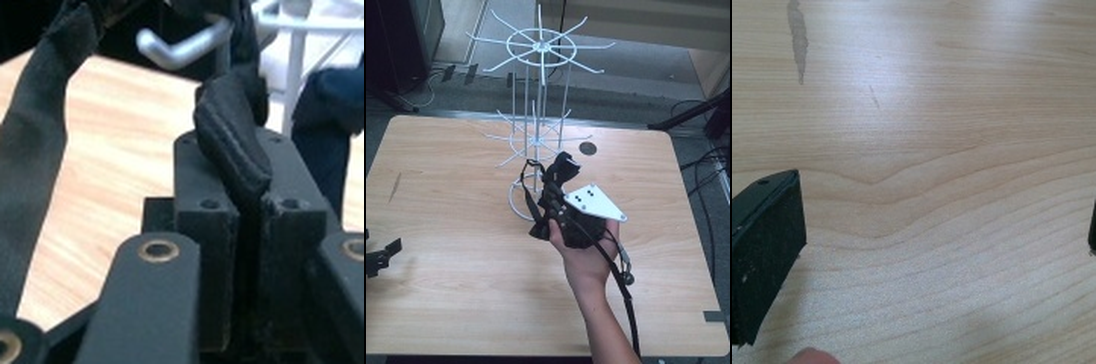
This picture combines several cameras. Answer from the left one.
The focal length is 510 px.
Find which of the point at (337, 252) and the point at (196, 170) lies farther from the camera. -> The point at (196, 170) is the farther one.
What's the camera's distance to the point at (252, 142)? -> Roughly 9.0 cm from the viewpoint.
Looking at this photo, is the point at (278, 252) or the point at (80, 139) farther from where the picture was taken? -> The point at (80, 139) is farther.
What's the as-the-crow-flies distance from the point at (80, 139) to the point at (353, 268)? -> About 40.9 cm apart.
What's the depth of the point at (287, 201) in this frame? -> About 8.0 cm from the camera.
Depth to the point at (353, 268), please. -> 6.7 cm, roughly.
